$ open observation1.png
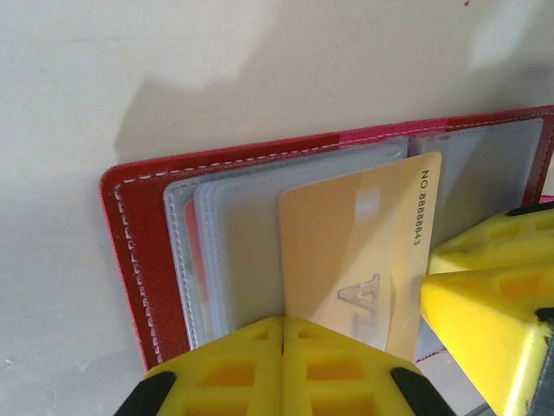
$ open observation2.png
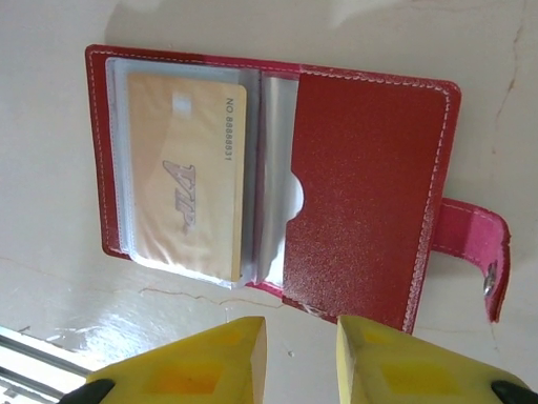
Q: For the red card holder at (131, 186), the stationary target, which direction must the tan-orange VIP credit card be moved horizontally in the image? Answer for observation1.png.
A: left
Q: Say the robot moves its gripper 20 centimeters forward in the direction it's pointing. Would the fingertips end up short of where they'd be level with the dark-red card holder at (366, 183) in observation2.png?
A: no
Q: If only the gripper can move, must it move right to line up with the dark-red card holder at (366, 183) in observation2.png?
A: yes
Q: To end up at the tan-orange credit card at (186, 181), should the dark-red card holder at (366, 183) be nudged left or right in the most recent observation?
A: left
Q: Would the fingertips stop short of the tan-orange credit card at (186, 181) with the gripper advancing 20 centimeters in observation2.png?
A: no
